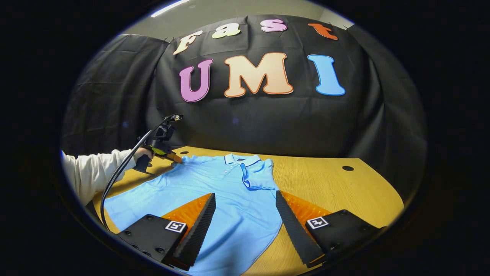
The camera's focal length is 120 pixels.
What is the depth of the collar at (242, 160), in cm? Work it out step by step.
Actual size ≈ 14.9 cm
Edge pixels: (224, 159), (258, 161)
Size in pixels = √((258 - 224)² + (161 - 159)²) = 34 px
Distance = focal length · actual size / size in pixels = 120 · 14.9 / 34 = 52.6 cm
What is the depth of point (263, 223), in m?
0.19
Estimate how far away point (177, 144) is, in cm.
80.0
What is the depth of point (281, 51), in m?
0.48
